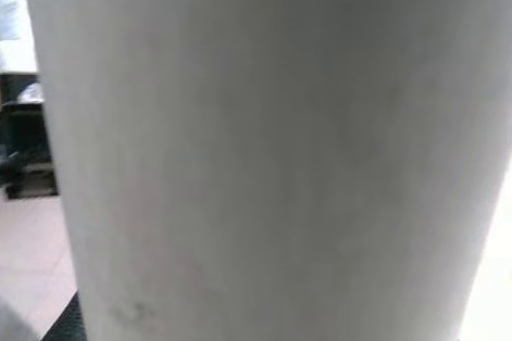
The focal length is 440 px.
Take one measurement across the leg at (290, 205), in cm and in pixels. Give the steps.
Real size ≈ 5.1 cm
Edge pixels: (63, 205), (496, 205)
Size in pixels = 496 - 63 = 433 px
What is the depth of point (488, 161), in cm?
4.5
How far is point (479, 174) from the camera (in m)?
0.045
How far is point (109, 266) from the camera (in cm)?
5.3
